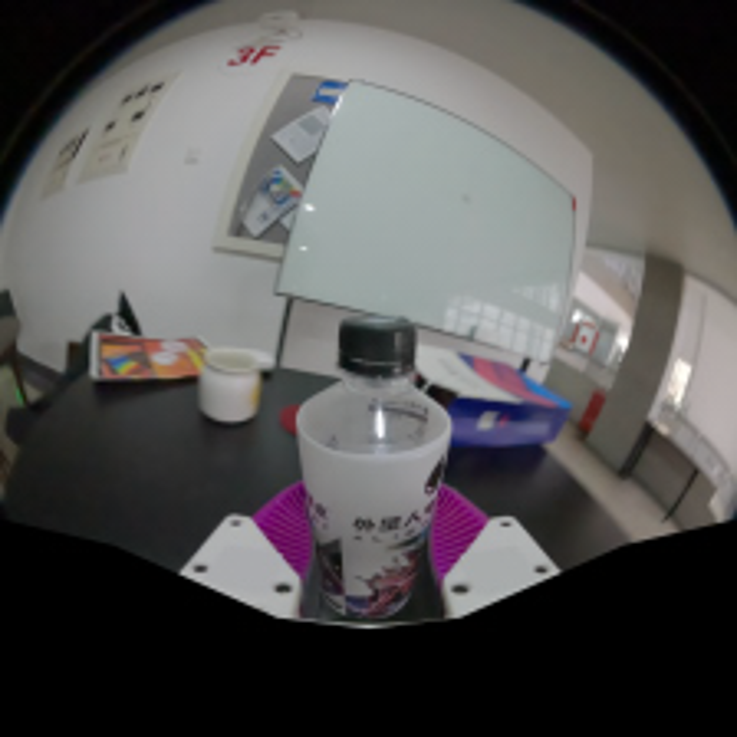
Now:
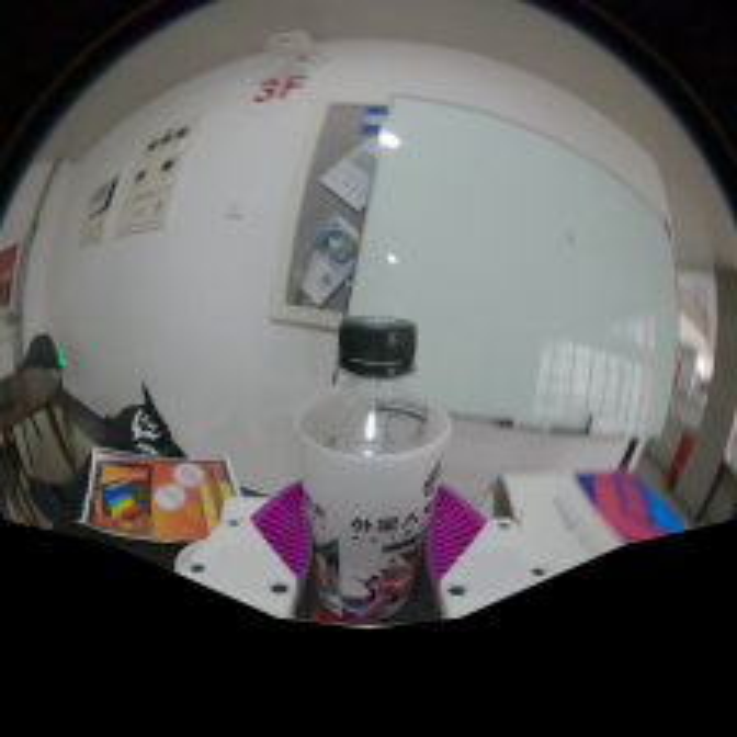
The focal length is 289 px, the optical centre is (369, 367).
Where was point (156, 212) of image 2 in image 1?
[120, 157]
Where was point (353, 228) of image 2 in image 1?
[293, 178]
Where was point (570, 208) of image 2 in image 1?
[473, 177]
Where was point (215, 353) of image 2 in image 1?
[160, 281]
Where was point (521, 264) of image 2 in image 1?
[422, 212]
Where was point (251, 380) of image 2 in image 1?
[191, 303]
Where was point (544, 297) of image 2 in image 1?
[437, 236]
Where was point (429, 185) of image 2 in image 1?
[362, 151]
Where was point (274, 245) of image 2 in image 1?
[224, 186]
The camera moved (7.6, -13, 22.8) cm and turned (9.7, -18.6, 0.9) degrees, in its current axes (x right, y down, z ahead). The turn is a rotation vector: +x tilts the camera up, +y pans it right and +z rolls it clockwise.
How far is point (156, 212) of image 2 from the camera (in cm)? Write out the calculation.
Same point in image 1: (120, 157)
Lens distortion: too large to triangulate
Depth ≈ 100.8 cm
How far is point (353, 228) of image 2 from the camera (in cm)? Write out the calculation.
Same point in image 1: (293, 178)
Lens distortion: too large to triangulate
Depth ≈ 97.8 cm
